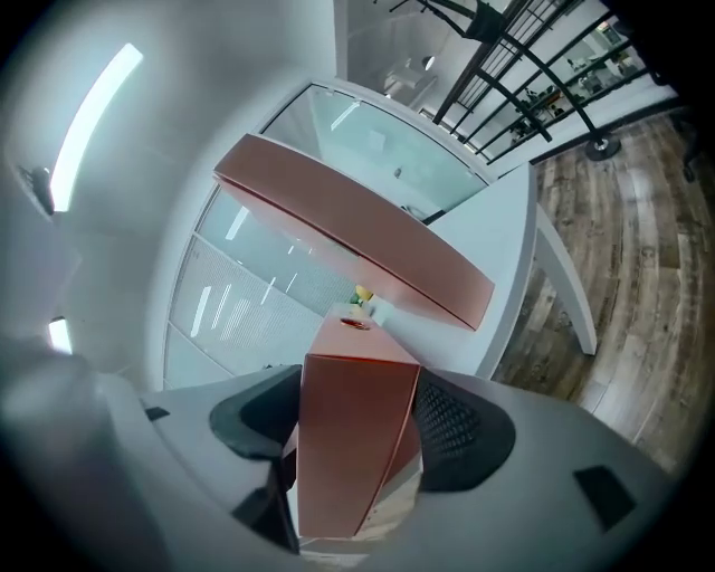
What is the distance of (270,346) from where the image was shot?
1.402m

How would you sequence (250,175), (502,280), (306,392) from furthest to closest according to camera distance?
(502,280) > (250,175) > (306,392)

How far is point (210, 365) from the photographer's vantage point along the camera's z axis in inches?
55.16

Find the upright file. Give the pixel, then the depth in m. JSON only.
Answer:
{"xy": [359, 241], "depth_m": 0.139}

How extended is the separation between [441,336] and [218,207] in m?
1.929

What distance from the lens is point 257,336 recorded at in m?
1.389

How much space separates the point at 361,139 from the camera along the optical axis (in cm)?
177.5

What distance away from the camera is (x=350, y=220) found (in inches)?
5.42

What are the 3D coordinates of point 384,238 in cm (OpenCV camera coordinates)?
(2.5, -4.0, 14.1)

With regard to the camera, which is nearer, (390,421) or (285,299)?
(390,421)

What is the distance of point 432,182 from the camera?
6.163ft

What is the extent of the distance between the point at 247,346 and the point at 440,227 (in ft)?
5.792

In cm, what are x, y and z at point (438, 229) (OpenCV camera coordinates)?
(21.6, -14.4, 40.2)

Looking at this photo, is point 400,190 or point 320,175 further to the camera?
point 400,190

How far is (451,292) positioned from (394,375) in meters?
0.110

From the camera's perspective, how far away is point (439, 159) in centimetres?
147.5

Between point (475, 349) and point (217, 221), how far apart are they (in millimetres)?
1920

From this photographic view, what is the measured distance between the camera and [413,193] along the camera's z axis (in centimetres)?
234.3
